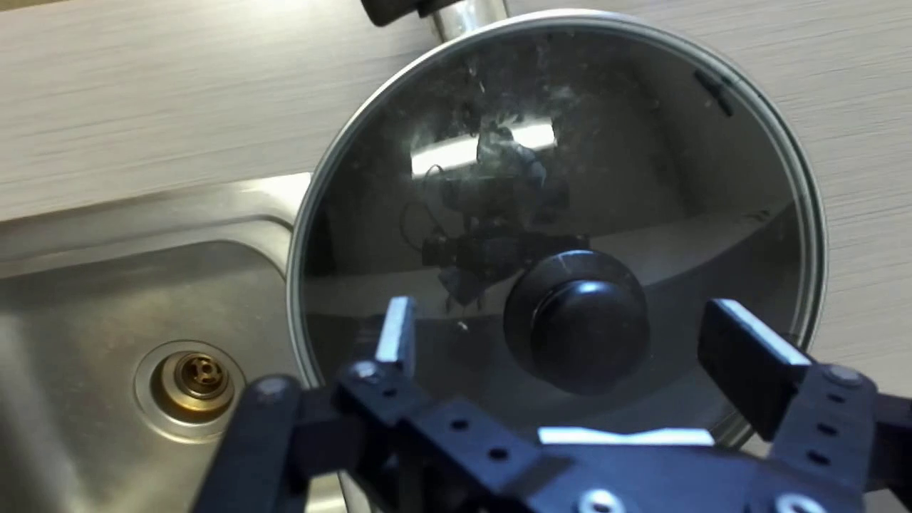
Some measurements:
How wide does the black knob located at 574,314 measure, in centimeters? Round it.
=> Something like 6 centimeters.
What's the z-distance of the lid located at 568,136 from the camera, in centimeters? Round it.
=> It's about 22 centimeters away.
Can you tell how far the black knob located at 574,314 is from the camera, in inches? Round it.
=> About 8 inches.
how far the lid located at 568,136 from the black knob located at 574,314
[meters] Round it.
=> They're about 0.08 meters apart.
